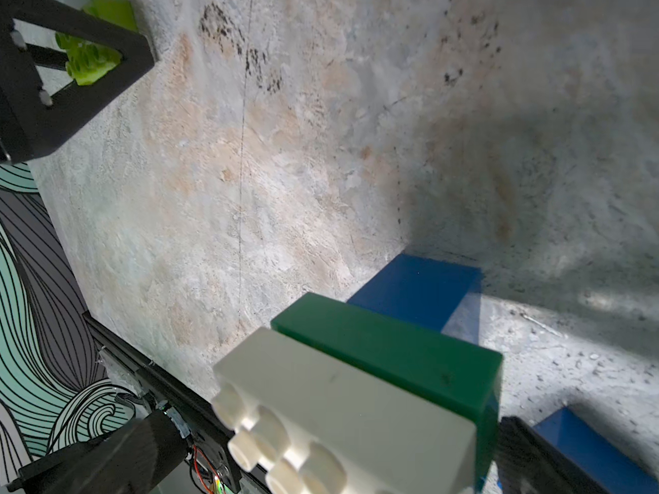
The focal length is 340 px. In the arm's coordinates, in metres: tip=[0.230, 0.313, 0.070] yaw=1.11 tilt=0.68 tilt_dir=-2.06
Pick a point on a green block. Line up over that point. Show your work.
Green block: at (449, 371)
Spot straight below the gripper: (423, 315)
Offset right in the image ≈ 0.026 m
Offset up in the image ≈ 0.027 m (measured in the arm's xy plane; from this camera angle, the point appears below the landing spot)
Image right, in the arm's axes = (cos(yaw), sin(yaw)) = (cos(1.11), sin(1.11)) = (0.445, 0.896)
Image up, in the arm's axes = (-sin(yaw), cos(yaw)) = (-0.896, 0.445)
Move = offset right × image right + offset up × image up = 0.026 × (0.445, 0.896) + 0.027 × (-0.896, 0.445) = (-0.013, 0.035) m
Target = tip + move = (0.230, 0.313) + (-0.013, 0.035) = (0.217, 0.348) m
Length of the move = √((-0.013)² + 0.035²) = 0.037 m
Lined up before moving (within 0.02 m)? 0.037 ≥ 0.02, so no
